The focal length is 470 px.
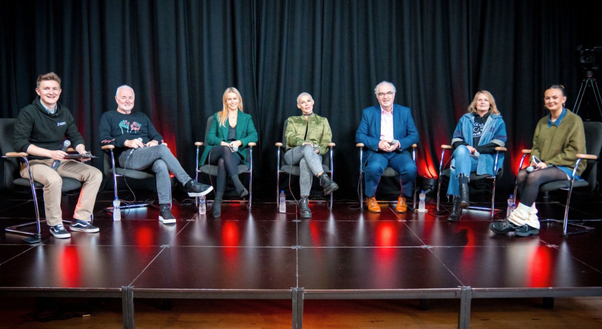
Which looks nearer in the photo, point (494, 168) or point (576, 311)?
point (576, 311)

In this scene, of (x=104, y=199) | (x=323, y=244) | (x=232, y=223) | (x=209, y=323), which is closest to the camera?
(x=209, y=323)

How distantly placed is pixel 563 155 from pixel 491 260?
1.31 metres

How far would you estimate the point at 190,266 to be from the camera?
112 inches

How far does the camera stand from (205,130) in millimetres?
5262

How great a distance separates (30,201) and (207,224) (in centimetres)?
224

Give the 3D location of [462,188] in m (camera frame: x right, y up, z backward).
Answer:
(1.40, -0.20, -4.07)

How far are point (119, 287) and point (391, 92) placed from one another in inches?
126

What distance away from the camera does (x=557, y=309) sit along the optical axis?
2.87 meters

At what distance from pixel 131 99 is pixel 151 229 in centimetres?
141

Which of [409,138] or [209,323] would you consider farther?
[409,138]

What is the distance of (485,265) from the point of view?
2.90 m

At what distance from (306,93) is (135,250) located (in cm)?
241

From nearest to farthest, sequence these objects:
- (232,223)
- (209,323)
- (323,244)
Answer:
(209,323), (323,244), (232,223)

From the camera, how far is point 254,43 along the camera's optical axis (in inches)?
214

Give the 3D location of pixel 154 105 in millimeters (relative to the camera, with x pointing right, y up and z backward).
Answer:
(-1720, 688, -5531)

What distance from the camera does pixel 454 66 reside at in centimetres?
560

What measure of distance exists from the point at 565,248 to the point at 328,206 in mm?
2127

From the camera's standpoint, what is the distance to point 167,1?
17.7ft

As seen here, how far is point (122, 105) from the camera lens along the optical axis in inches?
176

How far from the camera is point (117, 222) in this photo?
4.00 meters

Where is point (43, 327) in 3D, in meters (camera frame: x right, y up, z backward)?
(-1.41, -0.90, -2.60)

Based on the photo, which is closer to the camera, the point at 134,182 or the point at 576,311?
the point at 576,311
